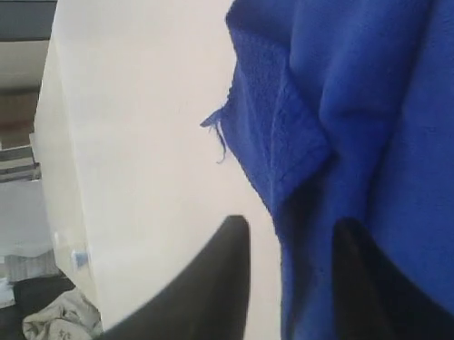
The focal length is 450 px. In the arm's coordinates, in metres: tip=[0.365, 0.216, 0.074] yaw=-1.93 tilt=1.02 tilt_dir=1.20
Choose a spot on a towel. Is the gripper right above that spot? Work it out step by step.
Towel: at (408, 116)
Going straight down, the gripper lands at: (424, 205)
Offset right in the picture ~ -0.011 m
Offset up in the picture ~ 0.027 m
Picture right, in the arm's axes = (cos(yaw), sin(yaw)) = (cos(-1.93), sin(-1.93)) = (-0.352, -0.936)
Picture up, in the arm's axes = (-sin(yaw), cos(yaw)) = (0.936, -0.352)
Move = offset right * picture right + offset up * picture up = -0.011 * (-0.352, -0.936) + 0.027 * (0.936, -0.352) = (0.029, 0.001) m
Goal = tip + move = (0.365, 0.216) + (0.029, 0.001) = (0.394, 0.217) m
Length of the move = sqrt(0.029**2 + 0.001**2) = 0.029 m
Lined up (within 0.02 m)? 0.029 >= 0.02, so no
